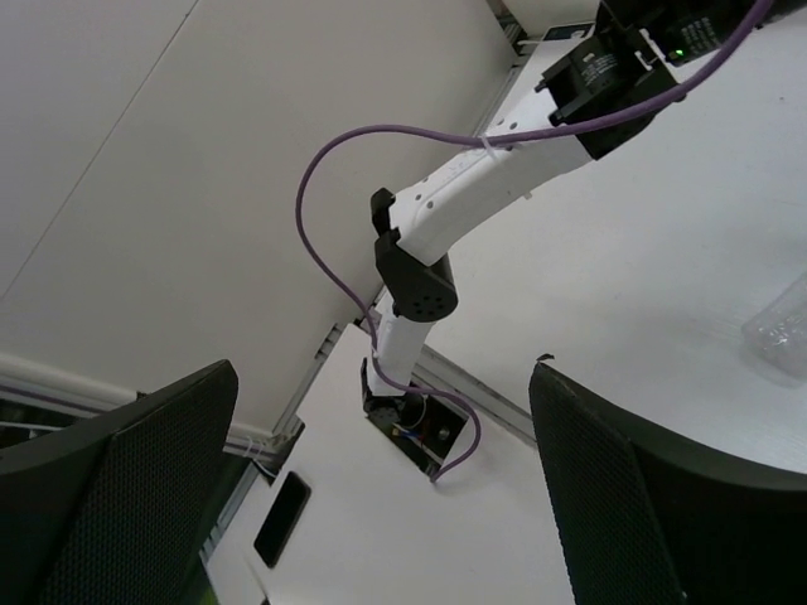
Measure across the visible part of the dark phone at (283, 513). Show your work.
True size ~ 16.5 cm
Endpoints: (262, 558), (301, 479)
Size in the image = sqrt((301 - 262)**2 + (558 - 479)**2) = 88 px
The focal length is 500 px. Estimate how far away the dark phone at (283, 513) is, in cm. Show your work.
Distance = focal length * true size / size in the image = 500 * 16.5 / 88 = 93.8 cm
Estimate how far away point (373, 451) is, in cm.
86.4
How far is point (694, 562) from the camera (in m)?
0.064
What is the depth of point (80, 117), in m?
0.695
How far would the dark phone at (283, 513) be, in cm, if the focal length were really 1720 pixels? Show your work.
Distance = focal length * true size / size in the image = 1720 * 16.5 / 88 = 322.5 cm
